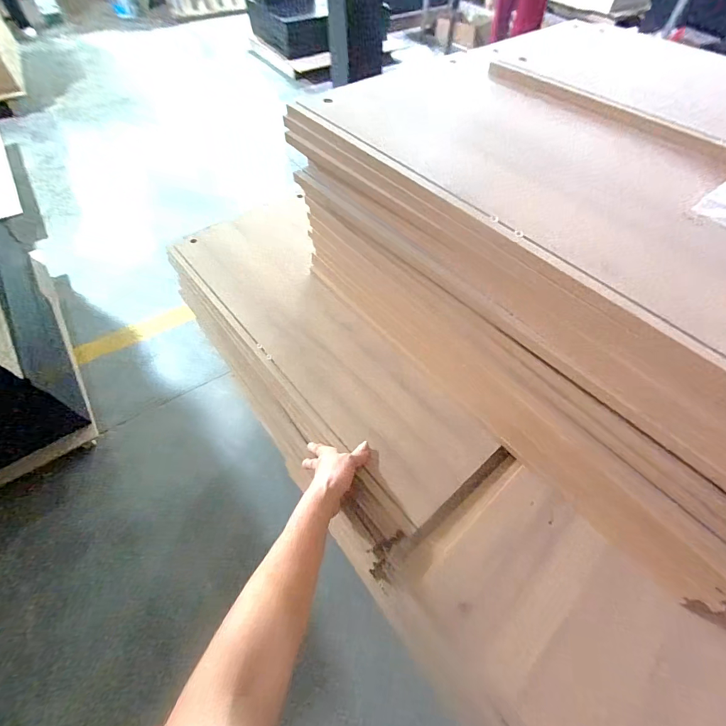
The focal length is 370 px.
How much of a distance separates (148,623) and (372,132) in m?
1.478

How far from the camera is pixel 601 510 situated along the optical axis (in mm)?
484

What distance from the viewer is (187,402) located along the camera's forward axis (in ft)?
4.907

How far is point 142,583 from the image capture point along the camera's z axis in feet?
3.906

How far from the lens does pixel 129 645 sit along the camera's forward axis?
3.660 ft

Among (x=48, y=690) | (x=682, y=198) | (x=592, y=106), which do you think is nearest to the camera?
(x=682, y=198)

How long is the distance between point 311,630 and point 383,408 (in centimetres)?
95.9

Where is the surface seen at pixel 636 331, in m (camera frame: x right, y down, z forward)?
(0.246, -0.029, 0.331)

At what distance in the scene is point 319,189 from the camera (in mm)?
579

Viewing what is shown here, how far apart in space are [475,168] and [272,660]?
587 millimetres

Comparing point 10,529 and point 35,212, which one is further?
point 35,212

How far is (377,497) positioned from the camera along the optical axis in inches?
21.37

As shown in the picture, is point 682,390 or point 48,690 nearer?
point 682,390

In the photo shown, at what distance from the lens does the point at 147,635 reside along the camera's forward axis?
3.742 feet

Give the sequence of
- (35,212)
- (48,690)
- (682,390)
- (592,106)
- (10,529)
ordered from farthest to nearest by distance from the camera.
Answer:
(35,212) > (10,529) > (48,690) > (592,106) > (682,390)

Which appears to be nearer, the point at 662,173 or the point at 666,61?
the point at 662,173

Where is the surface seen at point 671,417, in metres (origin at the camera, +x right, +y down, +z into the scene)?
(0.296, 0.053, 0.353)

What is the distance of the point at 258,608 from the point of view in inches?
12.87

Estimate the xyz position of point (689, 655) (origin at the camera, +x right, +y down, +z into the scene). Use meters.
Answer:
(0.375, 0.336, 0.423)

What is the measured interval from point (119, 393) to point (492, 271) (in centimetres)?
158.6

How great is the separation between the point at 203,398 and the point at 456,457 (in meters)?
1.239

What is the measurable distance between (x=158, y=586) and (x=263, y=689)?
47.34 inches

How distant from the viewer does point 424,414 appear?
0.604 meters
